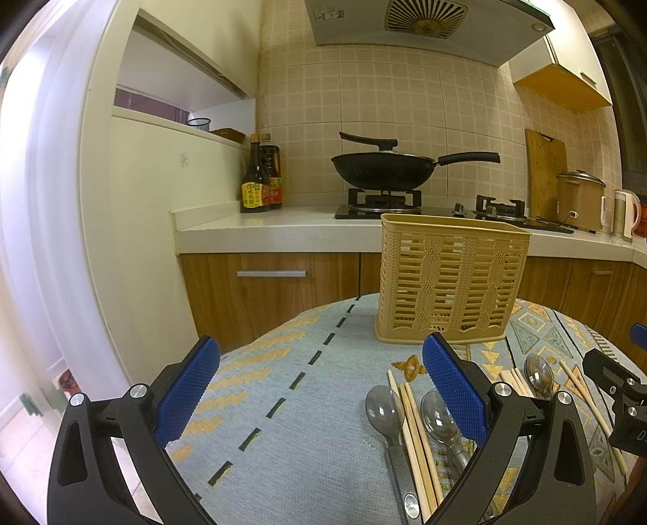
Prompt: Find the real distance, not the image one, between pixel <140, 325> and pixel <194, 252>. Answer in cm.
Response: That's roughly 19.9 cm.

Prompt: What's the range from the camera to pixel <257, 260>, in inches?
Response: It's roughly 19.6 in from the lens.

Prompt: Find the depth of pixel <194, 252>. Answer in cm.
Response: Roughly 50.1 cm from the viewpoint.

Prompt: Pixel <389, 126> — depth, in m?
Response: Maybe 0.922 m.

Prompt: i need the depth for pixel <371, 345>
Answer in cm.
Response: Around 28.8 cm.

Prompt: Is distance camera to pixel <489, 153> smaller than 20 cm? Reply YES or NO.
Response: NO

